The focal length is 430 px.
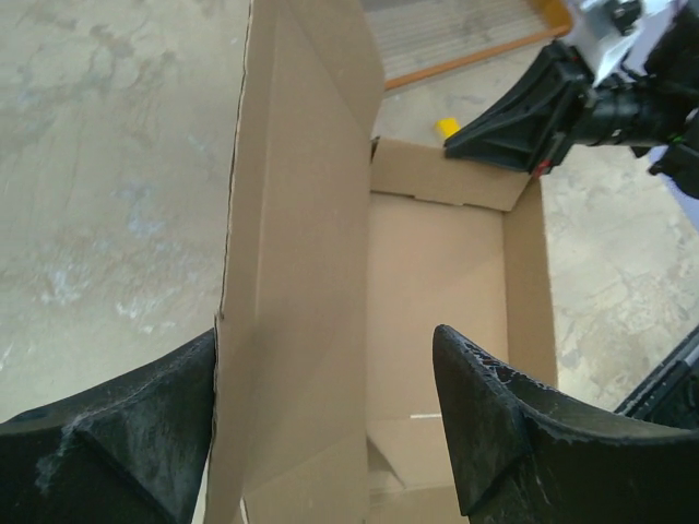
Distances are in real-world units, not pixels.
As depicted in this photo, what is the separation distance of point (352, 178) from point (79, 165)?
0.26 meters

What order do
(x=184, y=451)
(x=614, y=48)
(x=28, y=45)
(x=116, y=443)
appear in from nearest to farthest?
(x=116, y=443) → (x=184, y=451) → (x=614, y=48) → (x=28, y=45)

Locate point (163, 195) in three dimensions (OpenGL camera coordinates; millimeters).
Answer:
(-185, 67, -409)

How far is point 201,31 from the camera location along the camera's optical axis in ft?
1.59

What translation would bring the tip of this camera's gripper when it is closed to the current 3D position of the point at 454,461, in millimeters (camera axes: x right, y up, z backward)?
(37, -31, 28)

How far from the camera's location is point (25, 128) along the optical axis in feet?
1.26

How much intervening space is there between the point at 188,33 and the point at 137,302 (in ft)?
1.04

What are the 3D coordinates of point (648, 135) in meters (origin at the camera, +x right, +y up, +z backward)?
(0.263, 0.116, -0.376)

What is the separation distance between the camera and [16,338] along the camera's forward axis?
0.33 m

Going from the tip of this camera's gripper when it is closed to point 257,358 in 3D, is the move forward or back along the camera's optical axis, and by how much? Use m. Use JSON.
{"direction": "forward", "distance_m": 0.032}

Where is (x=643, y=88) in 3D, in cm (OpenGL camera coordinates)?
(24.9, 15.2, -36.1)

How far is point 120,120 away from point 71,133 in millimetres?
45

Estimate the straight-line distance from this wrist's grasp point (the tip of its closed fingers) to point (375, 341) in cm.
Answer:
29.2

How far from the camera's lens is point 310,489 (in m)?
0.23

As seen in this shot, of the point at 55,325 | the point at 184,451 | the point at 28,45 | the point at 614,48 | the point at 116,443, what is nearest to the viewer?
the point at 116,443

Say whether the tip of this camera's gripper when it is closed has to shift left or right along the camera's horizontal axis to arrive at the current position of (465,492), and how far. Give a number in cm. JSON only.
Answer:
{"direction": "right", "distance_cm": 3.7}

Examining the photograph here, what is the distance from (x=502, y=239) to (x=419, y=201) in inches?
4.40

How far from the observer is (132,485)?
0.08 metres

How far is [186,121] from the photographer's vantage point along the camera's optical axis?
0.44 meters

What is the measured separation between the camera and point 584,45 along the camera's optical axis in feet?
1.10

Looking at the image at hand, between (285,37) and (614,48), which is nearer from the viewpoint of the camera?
(285,37)

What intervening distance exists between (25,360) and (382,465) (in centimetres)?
31.3

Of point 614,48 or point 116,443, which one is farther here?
point 614,48

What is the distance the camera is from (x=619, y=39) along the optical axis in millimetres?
314

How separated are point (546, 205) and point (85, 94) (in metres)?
0.57

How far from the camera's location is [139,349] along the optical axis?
35.9cm

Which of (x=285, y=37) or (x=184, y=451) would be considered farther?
(x=285, y=37)
